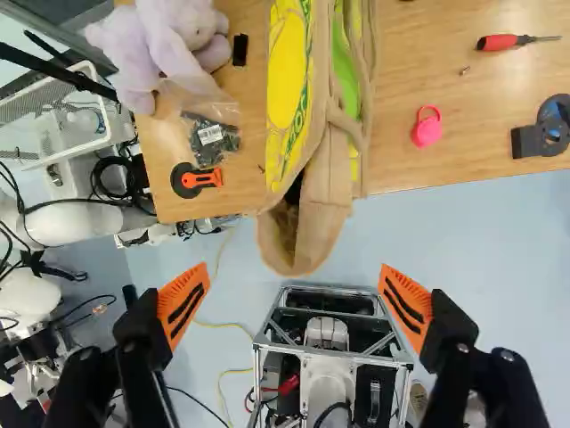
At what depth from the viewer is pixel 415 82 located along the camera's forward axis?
1.463ft

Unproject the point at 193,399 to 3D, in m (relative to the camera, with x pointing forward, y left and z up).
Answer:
(1.607, 0.757, -1.367)

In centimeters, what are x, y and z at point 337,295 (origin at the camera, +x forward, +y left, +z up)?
(114.5, -24.3, -40.0)

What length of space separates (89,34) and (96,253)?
1666 millimetres

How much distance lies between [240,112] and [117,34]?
265mm

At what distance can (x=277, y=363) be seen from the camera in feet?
2.408

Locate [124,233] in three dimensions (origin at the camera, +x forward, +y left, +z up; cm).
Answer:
(84.0, 66.9, -4.6)

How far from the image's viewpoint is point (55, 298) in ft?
1.648

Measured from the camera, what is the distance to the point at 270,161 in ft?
1.405

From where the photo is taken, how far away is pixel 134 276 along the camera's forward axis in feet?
4.997

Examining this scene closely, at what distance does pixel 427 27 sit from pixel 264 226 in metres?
0.543

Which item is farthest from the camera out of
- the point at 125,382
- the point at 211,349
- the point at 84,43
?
the point at 211,349

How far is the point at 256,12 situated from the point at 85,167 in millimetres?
799

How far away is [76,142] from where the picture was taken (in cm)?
72.5

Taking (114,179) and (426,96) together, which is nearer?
(426,96)

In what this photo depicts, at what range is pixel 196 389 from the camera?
1.585 metres

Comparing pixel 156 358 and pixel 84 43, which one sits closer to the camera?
pixel 156 358

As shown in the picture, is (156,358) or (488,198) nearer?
(156,358)

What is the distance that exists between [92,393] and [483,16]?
75.7 centimetres

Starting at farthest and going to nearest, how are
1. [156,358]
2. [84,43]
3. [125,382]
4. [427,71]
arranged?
[84,43] → [427,71] → [156,358] → [125,382]

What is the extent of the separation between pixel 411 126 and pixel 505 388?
1.639 ft

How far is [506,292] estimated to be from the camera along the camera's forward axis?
3.791 feet

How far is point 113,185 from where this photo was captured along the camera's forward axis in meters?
0.863
